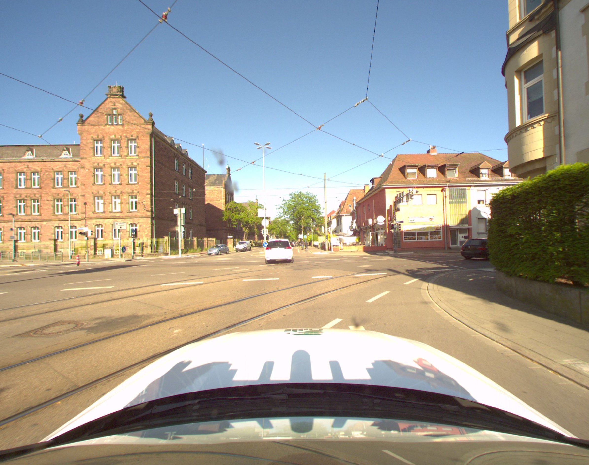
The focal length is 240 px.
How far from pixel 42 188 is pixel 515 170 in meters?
50.8

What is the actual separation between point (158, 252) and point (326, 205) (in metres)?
24.7

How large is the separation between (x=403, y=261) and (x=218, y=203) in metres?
60.3

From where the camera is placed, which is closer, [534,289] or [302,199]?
[534,289]

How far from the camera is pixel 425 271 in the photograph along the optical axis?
10.5m

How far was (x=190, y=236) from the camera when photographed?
45.8 m

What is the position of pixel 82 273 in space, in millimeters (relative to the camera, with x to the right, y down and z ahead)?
(-11389, 2182, 13110)

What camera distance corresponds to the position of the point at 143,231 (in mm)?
32920

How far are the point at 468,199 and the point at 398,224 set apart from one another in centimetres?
851

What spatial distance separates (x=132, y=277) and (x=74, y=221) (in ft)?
111

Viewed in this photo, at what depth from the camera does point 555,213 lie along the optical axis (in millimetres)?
4046

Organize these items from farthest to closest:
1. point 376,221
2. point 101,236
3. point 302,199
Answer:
point 302,199 → point 101,236 → point 376,221

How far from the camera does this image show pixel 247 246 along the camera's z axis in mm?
42982

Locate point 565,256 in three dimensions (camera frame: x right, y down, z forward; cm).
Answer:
(453, 40, 386)

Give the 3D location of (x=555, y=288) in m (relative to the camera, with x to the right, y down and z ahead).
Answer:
(4.63, 0.98, 4.09)

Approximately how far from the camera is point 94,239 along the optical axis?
3112 centimetres

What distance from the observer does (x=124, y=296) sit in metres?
6.88

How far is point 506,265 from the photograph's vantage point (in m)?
5.32

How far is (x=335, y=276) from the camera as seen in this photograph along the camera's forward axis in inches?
392

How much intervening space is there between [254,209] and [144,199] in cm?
3973

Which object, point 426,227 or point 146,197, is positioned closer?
point 426,227

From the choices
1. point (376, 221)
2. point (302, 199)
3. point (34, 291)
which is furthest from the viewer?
point (302, 199)

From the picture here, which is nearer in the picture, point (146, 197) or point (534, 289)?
point (534, 289)
